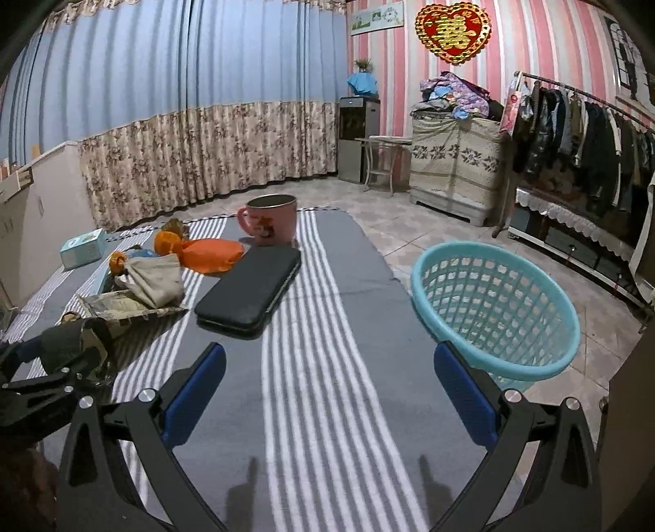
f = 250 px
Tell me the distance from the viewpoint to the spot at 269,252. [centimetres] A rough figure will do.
Around 34 cm.
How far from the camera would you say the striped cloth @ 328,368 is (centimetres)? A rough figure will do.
Depth: 20 cm.
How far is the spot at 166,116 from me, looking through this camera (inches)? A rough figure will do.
It's roughly 62 in from the lens.
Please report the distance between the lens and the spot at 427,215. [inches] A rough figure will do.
75 in.
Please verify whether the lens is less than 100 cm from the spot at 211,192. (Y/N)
N
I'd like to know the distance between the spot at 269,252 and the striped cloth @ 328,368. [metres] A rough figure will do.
Close to 0.19 m.
